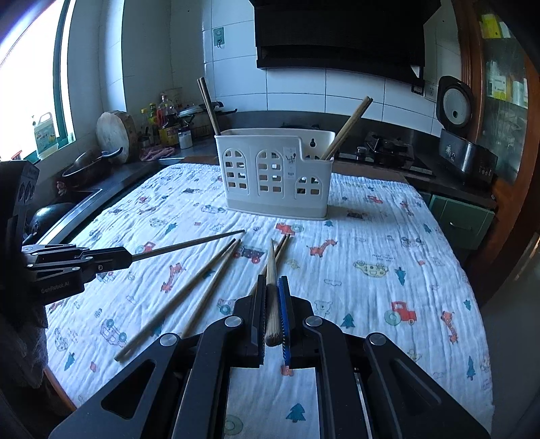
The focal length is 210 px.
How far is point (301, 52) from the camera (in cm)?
76.3
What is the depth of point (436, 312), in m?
0.183
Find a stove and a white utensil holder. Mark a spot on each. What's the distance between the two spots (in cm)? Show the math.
Stove: pixel (388, 149), depth ≈ 74.6 cm
White utensil holder: pixel (275, 172), depth ≈ 31.8 cm
Offset across the image ≈ 57.1 cm
Depth offset = 74.6 - 31.8 = 42.8 cm
Straight-line distance = √(offset across the image² + depth offset²) = √(57.1² + 42.8²) = 71.4 cm
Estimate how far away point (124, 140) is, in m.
0.720
